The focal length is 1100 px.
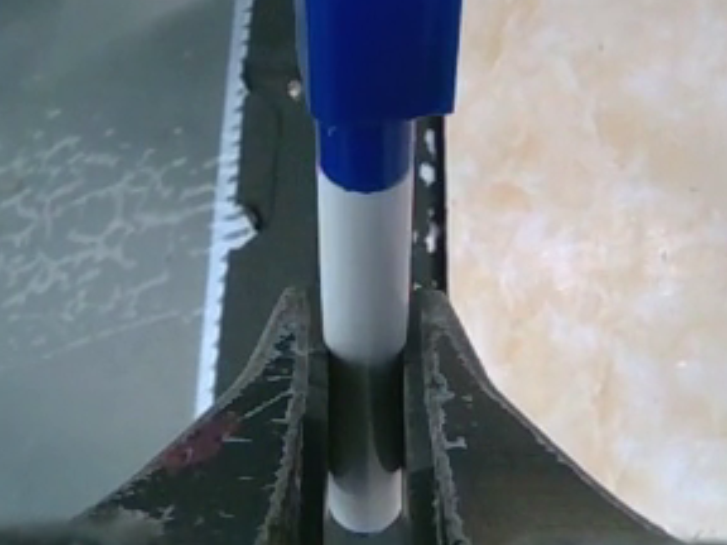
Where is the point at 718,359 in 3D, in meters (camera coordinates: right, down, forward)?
(0.122, 0.029, 0.373)

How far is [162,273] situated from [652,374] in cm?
26.6

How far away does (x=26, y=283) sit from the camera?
62.2cm

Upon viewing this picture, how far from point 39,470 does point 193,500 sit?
1.653 feet

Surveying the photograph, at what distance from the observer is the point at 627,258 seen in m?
0.408

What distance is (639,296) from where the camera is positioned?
1.309 feet

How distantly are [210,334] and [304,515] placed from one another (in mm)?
445

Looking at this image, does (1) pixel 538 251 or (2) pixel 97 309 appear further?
(2) pixel 97 309

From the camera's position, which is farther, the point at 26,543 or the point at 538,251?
the point at 538,251

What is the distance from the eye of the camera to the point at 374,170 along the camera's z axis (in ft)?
0.313

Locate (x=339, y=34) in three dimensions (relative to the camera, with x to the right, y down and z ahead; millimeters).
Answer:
(-2, -18, 82)

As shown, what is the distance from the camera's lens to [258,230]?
1.720ft

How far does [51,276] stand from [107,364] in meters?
0.083

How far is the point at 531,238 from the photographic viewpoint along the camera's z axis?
437 millimetres

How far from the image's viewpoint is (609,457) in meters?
0.386

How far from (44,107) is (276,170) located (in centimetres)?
22.2

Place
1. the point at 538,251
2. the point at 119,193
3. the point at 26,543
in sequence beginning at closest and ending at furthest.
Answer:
1. the point at 26,543
2. the point at 538,251
3. the point at 119,193

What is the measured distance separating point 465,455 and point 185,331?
1.472 feet

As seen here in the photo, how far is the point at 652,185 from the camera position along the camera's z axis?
0.412 meters

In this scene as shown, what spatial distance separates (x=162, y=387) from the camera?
52.5 cm

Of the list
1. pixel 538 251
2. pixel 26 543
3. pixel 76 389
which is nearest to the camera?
pixel 26 543

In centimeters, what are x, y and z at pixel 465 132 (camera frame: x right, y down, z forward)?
(4.6, -6.2, 47.8)

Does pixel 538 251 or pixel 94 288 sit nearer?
pixel 538 251
